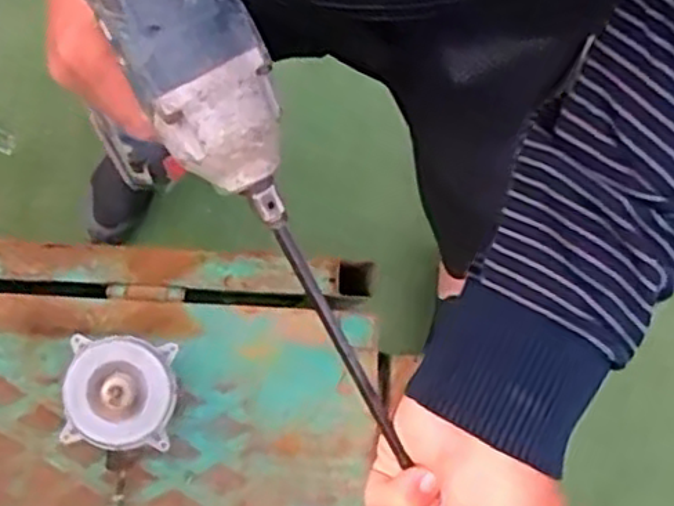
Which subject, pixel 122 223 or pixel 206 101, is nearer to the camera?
pixel 206 101

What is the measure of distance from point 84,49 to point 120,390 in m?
0.436

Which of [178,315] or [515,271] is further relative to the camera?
[178,315]

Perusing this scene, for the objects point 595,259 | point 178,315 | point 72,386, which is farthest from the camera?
point 178,315

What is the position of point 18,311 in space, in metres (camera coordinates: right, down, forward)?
(-0.318, 0.059, 0.837)

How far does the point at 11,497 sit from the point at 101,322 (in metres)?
0.186

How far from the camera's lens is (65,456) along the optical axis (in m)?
0.817

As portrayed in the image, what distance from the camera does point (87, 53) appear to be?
0.385m

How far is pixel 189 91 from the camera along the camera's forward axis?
13.54 inches

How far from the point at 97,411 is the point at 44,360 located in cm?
12.0

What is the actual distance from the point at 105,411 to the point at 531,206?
1.602 feet

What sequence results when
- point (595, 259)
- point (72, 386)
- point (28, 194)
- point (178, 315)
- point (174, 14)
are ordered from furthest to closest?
point (28, 194), point (178, 315), point (72, 386), point (595, 259), point (174, 14)

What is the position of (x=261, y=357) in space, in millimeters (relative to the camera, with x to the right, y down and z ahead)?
(-77, 106, 872)

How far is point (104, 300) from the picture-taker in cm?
85.4

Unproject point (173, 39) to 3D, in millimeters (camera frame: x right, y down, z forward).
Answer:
(-65, -85, 338)

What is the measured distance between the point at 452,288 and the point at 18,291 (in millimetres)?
771

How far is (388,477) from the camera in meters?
0.417

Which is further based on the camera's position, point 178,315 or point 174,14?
point 178,315

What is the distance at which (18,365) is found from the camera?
0.824 meters

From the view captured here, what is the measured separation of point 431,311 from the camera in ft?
4.697

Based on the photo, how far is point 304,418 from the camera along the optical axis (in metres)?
0.862

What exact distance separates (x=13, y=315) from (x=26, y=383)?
0.069m

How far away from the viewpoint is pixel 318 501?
2.783 ft
